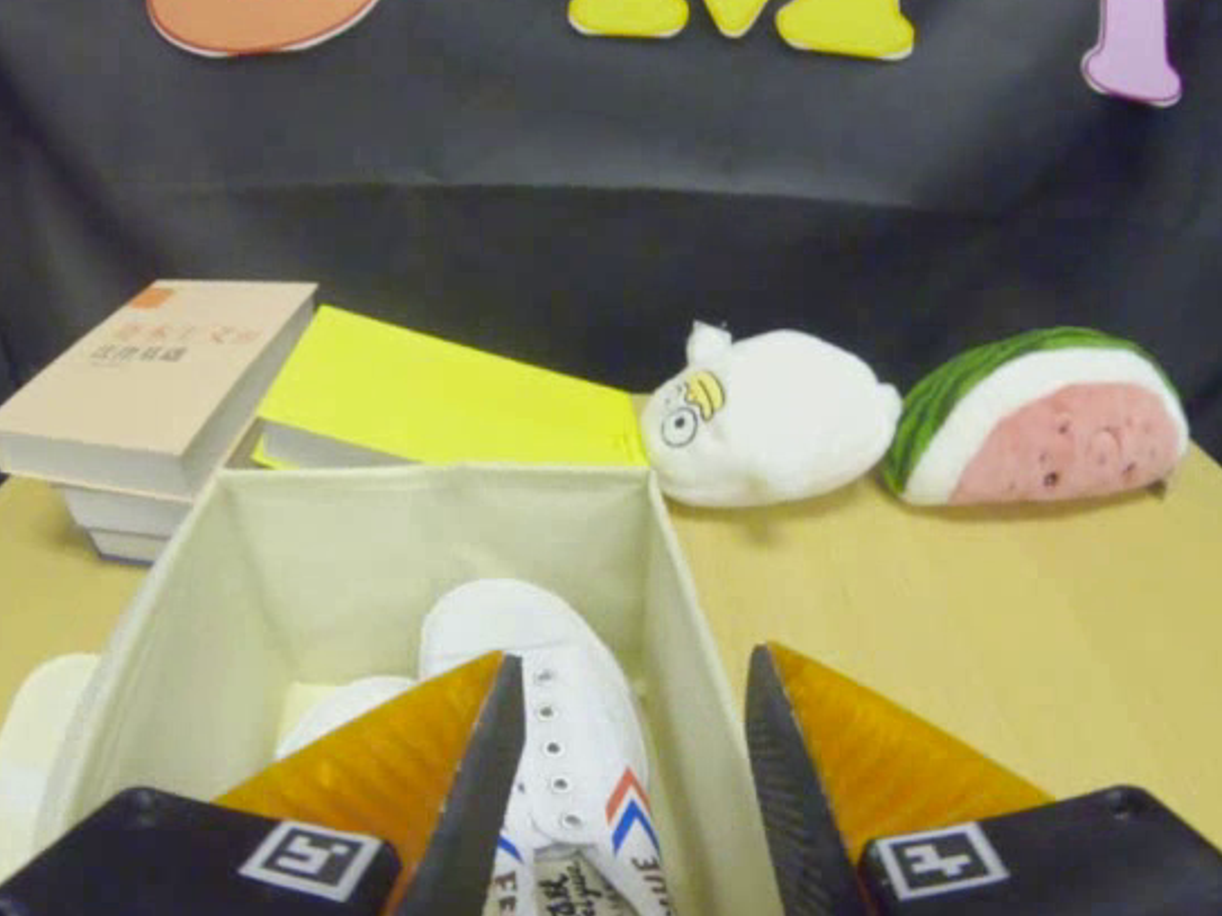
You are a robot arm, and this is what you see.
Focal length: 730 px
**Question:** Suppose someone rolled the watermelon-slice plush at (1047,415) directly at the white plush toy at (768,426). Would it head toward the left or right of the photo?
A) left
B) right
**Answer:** A

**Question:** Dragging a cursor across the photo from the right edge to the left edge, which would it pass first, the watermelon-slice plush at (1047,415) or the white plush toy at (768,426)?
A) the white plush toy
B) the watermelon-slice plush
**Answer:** B

